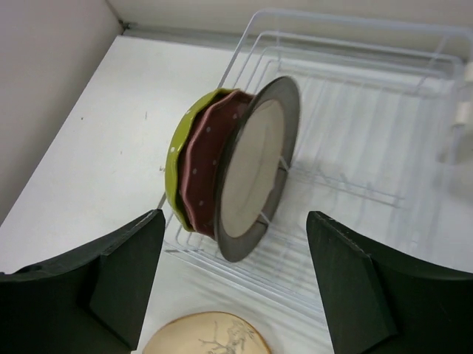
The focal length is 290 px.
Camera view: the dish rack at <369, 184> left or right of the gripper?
right

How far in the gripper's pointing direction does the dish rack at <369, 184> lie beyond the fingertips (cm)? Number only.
19.5

